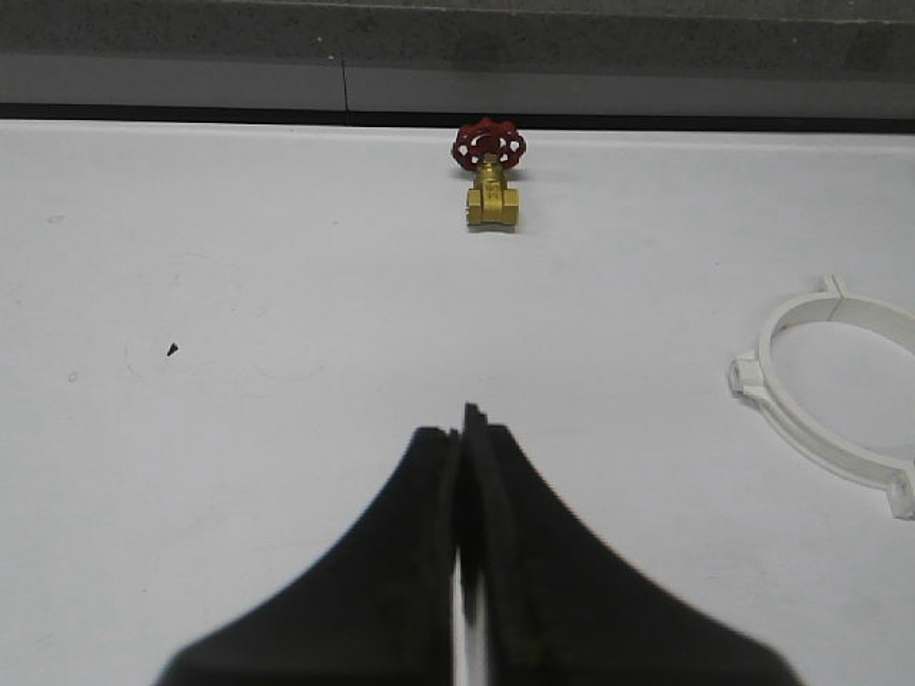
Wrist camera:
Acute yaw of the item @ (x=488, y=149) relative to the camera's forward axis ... 4 degrees
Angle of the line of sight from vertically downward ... 39 degrees
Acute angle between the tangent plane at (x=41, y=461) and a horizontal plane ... 0 degrees
